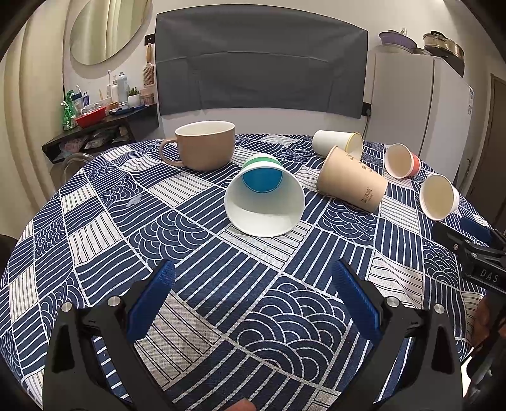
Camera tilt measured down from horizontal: 36 degrees
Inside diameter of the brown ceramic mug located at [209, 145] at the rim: 9.1 centimetres
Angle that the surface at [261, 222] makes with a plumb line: 88 degrees
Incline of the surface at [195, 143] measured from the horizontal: 86 degrees
